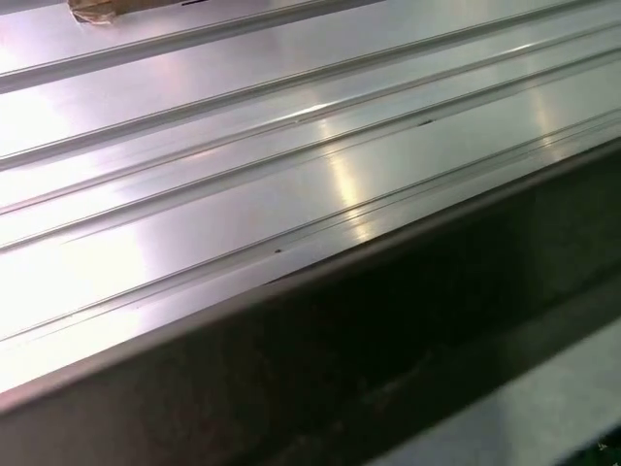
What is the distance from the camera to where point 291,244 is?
0.20 metres

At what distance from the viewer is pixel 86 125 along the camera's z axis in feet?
0.60

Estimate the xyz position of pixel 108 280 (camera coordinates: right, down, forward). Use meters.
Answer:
(-0.094, 0.020, 0.180)

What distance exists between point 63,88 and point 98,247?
7.9cm

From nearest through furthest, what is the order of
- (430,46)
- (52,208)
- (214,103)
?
(52,208) → (214,103) → (430,46)

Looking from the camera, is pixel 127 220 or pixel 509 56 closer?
pixel 127 220

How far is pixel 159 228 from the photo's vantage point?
0.19 metres

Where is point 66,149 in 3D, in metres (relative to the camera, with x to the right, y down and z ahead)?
(-0.115, -0.041, 0.182)

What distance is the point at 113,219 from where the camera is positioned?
0.18 metres

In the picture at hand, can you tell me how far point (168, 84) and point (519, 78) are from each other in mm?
206

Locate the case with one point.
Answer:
(387, 349)

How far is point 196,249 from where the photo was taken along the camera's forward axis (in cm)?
19.0

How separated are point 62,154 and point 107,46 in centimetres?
5.9

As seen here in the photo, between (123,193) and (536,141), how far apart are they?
236 mm

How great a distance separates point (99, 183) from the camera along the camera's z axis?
0.18m

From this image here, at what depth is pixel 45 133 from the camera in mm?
181

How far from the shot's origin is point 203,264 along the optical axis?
0.19 metres
